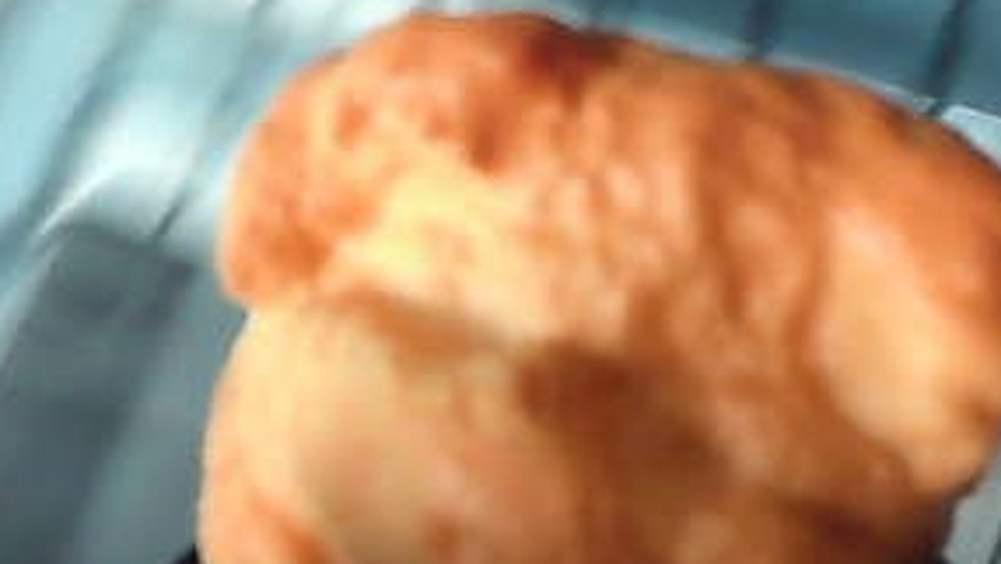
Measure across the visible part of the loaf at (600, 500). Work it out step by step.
Actual size: about 4.6 cm
Endpoints: (201, 500), (960, 500)
Size in the image = 960 - 201 = 759 px
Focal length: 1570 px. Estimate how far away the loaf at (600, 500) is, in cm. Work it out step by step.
Distance from the camera = focal length * actual size / size in the image = 1570 * 4.6 / 759 = 9.5 cm
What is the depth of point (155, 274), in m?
0.314
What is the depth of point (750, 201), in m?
0.096
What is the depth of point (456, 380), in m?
0.089
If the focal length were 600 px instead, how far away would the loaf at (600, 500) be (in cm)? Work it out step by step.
Distance from the camera = focal length * actual size / size in the image = 600 * 4.6 / 759 = 3.6 cm
